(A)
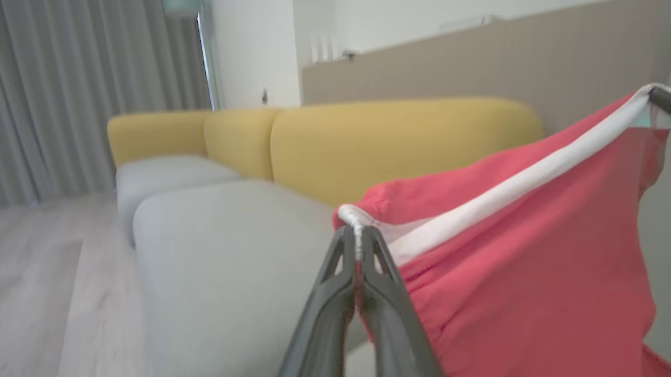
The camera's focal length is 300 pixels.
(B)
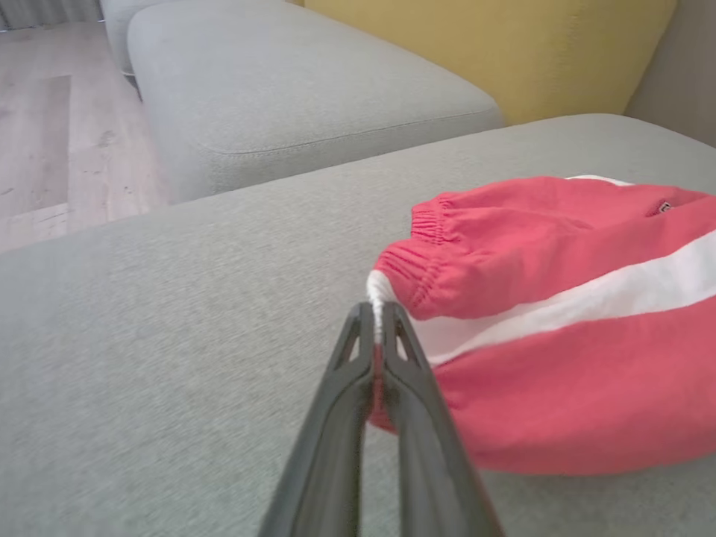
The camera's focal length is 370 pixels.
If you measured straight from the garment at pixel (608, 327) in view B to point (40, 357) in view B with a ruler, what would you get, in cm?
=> 29 cm
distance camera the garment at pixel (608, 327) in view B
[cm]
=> 16 cm
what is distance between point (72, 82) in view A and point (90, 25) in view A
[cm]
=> 51 cm
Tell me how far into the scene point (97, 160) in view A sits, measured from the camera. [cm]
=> 287 cm
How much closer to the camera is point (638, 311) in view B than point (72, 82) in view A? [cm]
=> 252 cm
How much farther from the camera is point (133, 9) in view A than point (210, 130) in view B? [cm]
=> 234 cm
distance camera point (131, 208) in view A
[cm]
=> 141 cm
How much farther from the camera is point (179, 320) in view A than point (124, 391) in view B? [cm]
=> 33 cm
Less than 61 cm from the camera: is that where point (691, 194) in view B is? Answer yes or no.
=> yes
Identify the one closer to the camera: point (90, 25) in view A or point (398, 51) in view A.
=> point (398, 51) in view A
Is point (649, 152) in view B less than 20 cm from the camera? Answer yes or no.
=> no
